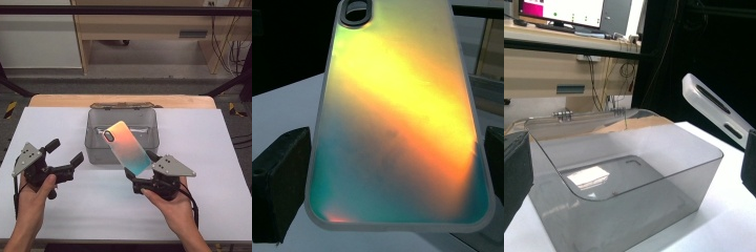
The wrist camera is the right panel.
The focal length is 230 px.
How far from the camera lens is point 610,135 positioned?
1.345 ft

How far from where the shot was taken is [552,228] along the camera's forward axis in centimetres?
23.9

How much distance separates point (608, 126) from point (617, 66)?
1.41 meters

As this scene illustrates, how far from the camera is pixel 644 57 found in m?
1.46

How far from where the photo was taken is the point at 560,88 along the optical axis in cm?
153.2

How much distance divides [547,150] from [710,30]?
1364 millimetres

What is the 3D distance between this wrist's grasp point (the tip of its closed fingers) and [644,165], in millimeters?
328

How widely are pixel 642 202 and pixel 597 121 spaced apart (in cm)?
17.9

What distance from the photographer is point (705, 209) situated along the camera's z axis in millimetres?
361

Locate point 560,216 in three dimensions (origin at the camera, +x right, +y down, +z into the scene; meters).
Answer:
(-0.068, 0.089, 0.217)

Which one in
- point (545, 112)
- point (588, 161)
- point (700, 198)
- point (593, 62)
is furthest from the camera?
point (545, 112)

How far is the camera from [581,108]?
6.397ft

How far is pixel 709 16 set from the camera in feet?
4.53

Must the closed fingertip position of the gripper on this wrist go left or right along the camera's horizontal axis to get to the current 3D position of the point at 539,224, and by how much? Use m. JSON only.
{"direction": "left", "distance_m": 0.110}

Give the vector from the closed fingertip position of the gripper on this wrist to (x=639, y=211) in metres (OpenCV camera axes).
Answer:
(0.008, 0.081, 0.121)

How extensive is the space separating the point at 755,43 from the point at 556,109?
1.66m

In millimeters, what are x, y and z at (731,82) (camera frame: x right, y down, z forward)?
(570, -247, 1331)

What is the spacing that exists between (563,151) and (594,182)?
7.0 centimetres

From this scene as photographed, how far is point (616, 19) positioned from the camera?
3.94m

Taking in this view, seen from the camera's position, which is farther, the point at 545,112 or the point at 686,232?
the point at 545,112

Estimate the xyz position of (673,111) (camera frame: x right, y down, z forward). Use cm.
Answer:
(30.1, -9.9, 162.6)

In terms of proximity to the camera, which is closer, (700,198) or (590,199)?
(590,199)

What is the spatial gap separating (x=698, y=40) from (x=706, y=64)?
16.7 cm

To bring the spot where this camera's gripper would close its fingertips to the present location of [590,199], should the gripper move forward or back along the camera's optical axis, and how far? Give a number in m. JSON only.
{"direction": "forward", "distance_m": 0.069}

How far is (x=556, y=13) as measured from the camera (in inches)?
62.69

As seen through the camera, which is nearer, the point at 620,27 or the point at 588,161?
the point at 588,161

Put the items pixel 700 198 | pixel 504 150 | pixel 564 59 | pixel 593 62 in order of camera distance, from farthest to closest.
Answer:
pixel 593 62, pixel 564 59, pixel 700 198, pixel 504 150
